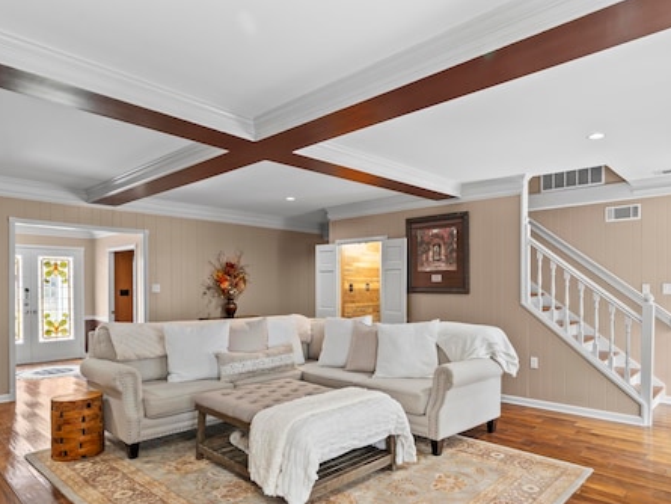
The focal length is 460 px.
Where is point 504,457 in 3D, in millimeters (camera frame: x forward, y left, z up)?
(3243, -1256, -1528)

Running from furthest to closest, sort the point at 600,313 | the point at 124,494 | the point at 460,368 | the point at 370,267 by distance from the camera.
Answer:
the point at 370,267 → the point at 600,313 → the point at 460,368 → the point at 124,494

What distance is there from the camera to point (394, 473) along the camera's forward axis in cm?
303

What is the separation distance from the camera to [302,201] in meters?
6.49

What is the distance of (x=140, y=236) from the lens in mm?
6578

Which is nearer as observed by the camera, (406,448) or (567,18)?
(567,18)

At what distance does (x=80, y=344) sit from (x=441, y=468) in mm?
7559

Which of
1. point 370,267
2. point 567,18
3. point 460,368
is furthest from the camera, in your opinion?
point 370,267

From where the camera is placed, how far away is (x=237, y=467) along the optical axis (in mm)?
2982

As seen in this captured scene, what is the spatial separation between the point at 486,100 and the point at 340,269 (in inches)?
164

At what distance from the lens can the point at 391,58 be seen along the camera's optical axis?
2.48m

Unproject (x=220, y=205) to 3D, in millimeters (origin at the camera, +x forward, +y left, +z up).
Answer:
(6945, 1644, 659)

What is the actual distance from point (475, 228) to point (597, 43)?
11.4 feet

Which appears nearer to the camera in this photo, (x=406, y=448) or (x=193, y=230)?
(x=406, y=448)

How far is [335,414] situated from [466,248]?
3.16 m

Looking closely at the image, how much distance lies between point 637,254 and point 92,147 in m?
5.64

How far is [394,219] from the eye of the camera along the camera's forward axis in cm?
617

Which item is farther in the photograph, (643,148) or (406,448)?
(643,148)

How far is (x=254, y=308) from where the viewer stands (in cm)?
760

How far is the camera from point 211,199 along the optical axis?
6443 millimetres

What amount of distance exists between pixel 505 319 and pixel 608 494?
2455 mm

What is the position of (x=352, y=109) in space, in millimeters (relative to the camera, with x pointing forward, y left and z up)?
(2840, -112, 863)

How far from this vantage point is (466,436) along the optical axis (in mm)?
3757
